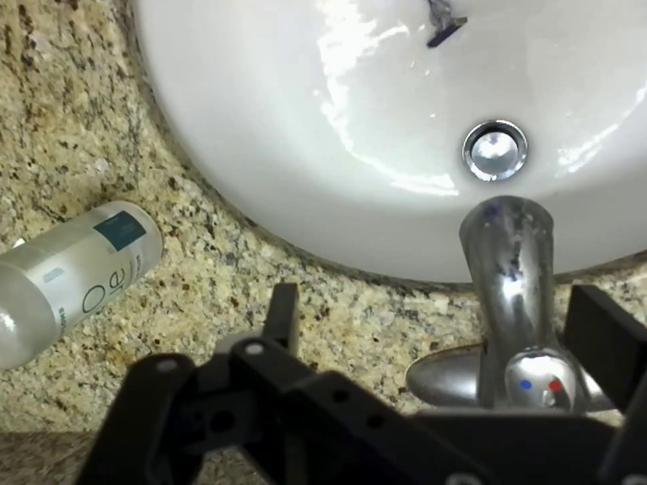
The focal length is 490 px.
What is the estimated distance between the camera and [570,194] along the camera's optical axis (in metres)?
0.38

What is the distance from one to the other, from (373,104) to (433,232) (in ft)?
0.39

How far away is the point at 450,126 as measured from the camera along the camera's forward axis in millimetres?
410

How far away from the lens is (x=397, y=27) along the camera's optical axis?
0.38 meters

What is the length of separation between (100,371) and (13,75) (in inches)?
9.91

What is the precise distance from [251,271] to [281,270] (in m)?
0.02

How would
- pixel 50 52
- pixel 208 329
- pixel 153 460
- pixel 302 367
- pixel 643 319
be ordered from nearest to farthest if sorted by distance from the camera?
pixel 153 460 < pixel 302 367 < pixel 643 319 < pixel 50 52 < pixel 208 329

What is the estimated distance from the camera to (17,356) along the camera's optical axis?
0.26 meters

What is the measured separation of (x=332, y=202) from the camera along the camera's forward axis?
40.4 centimetres

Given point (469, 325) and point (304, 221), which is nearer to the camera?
point (469, 325)

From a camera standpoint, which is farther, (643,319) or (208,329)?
(208,329)

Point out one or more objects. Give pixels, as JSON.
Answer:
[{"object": "clear bottle", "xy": [55, 287]}]

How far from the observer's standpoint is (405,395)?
0.36 m

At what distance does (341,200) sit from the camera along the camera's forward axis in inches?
16.08

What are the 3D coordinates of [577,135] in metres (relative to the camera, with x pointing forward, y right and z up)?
(0.376, 0.197, 0.083)

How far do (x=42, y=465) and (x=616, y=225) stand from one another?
0.52 meters

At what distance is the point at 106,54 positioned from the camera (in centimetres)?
32.3

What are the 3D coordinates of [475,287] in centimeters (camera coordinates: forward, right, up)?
(23.6, 7.3, -2.2)
